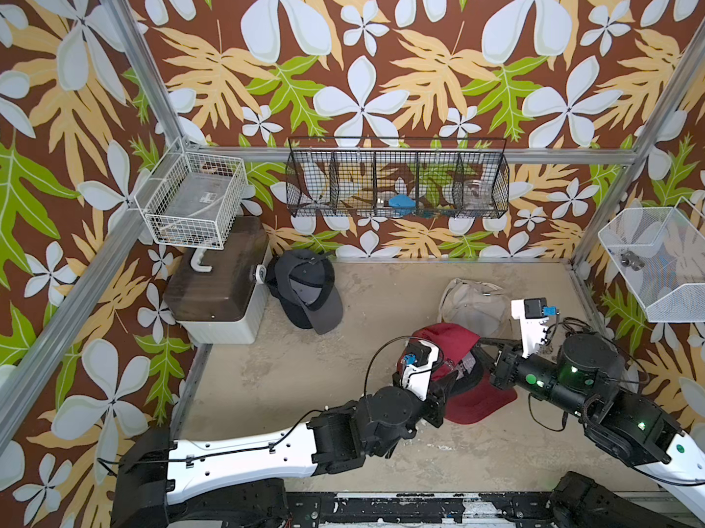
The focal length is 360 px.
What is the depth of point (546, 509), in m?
0.759
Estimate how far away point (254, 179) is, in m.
1.025
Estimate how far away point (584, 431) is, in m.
0.469
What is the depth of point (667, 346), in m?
0.863
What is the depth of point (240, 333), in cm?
96.3
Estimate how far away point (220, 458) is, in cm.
44.8
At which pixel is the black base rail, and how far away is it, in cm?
(534, 514), 75.7 cm
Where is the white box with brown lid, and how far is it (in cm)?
(213, 295), 93.5 cm
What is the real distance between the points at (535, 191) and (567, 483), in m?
0.772
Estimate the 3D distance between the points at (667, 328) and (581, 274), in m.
0.429
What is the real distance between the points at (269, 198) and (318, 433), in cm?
78.7
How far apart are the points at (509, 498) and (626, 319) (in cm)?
61.1
